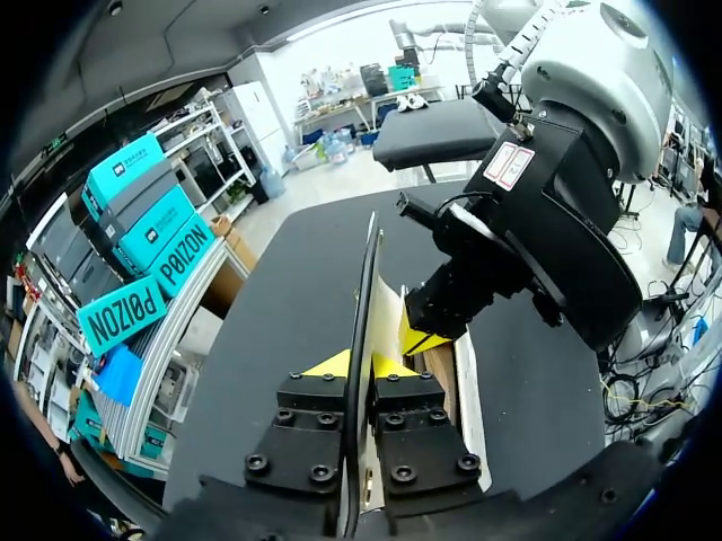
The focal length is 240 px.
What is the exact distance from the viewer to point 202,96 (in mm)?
2231

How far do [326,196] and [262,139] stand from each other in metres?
1.95

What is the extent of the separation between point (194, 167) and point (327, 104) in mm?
3142

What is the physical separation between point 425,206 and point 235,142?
4119mm

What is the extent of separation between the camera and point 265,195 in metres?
3.40

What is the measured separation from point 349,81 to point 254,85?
1.87 meters

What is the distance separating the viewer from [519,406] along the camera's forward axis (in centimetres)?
20.3

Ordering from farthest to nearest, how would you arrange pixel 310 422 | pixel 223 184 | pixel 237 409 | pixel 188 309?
pixel 223 184 → pixel 188 309 → pixel 237 409 → pixel 310 422

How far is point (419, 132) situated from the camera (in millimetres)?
1019

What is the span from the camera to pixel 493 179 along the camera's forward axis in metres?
0.10

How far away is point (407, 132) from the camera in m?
1.06

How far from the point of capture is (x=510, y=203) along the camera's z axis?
0.09 metres

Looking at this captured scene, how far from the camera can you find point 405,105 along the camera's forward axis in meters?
1.56

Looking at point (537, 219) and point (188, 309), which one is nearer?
point (537, 219)

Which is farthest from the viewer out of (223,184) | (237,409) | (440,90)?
(440,90)

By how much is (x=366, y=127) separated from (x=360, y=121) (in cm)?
18.5

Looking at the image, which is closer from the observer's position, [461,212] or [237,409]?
[461,212]

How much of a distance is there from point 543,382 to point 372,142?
4258 millimetres

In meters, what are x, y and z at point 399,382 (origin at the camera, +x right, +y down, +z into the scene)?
(0.015, 0.044, 0.084)

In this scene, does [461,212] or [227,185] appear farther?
[227,185]

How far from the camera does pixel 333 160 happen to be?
3.51m

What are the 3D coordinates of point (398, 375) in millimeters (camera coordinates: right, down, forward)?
(16, 44, 89)

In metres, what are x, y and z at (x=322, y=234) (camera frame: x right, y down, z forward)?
(-0.097, -0.085, 0.595)
